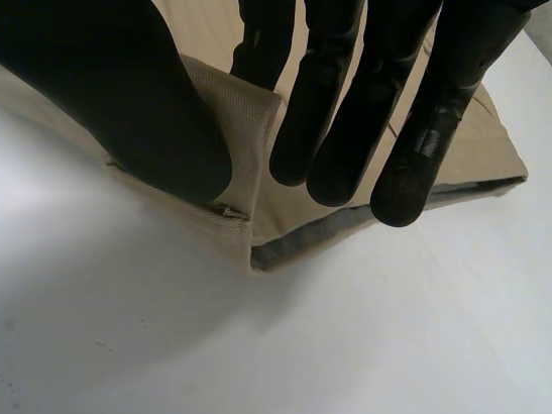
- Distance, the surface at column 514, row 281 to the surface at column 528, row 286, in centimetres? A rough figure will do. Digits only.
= 2
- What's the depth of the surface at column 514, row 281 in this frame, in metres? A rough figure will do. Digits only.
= 0.29
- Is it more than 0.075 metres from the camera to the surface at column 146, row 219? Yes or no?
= Yes.
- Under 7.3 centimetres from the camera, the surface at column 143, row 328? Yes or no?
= No.
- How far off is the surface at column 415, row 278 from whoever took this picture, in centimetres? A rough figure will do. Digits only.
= 24
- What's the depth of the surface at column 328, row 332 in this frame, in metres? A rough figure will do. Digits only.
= 0.19
